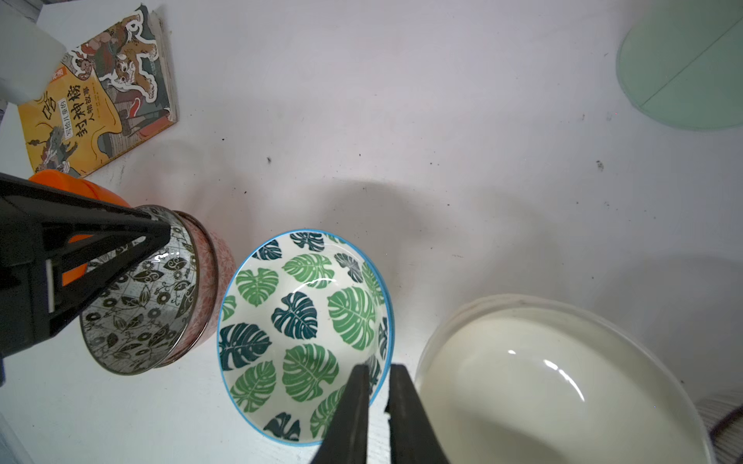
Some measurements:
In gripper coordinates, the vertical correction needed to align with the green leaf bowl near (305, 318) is 7 cm down.
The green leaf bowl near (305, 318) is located 13 cm from the end effector's fingertips.
